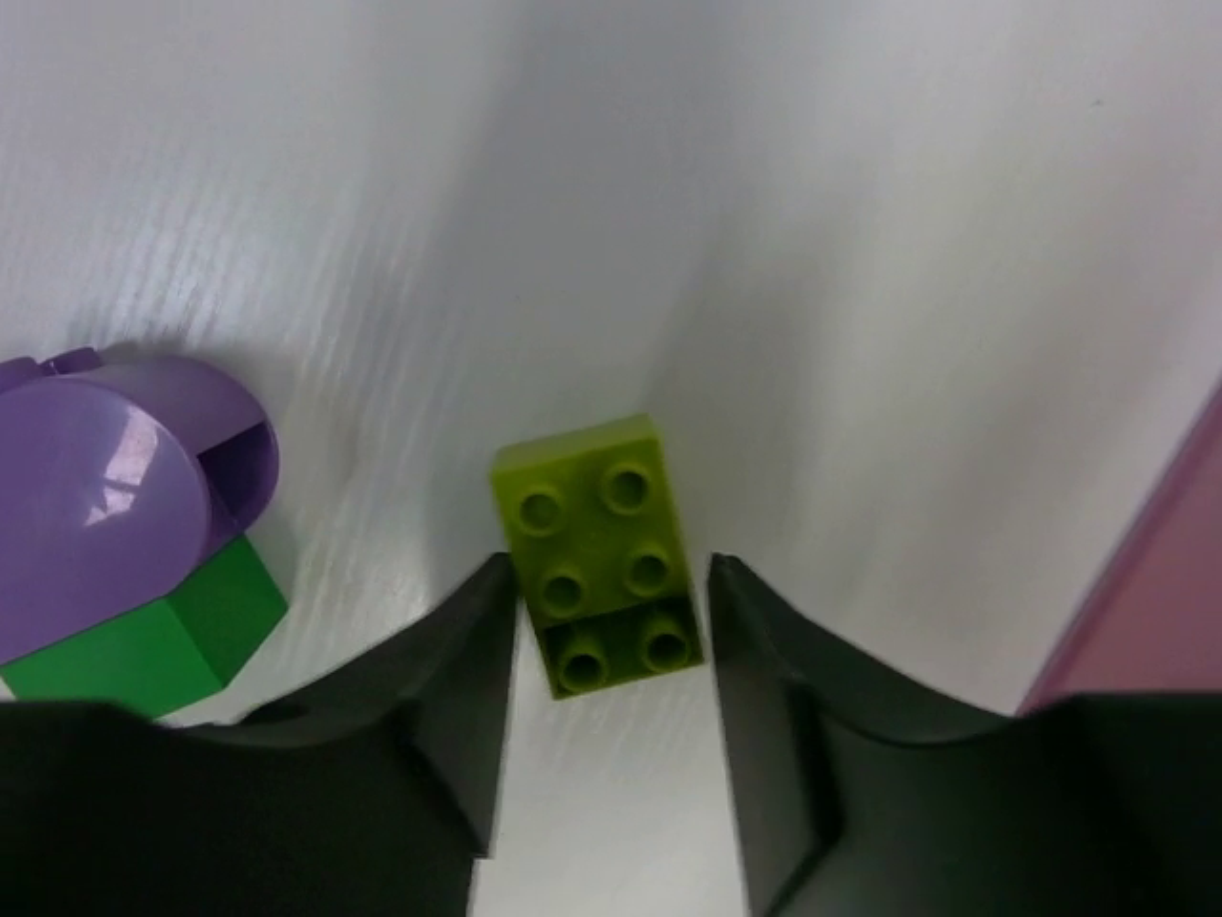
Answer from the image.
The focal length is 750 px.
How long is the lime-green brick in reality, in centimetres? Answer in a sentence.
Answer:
Based on the photo, the length of the lime-green brick is estimated at 4.7 centimeters.
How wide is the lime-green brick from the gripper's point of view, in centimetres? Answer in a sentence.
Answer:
Side to side, the width of the lime-green brick is about 3.0 centimeters.
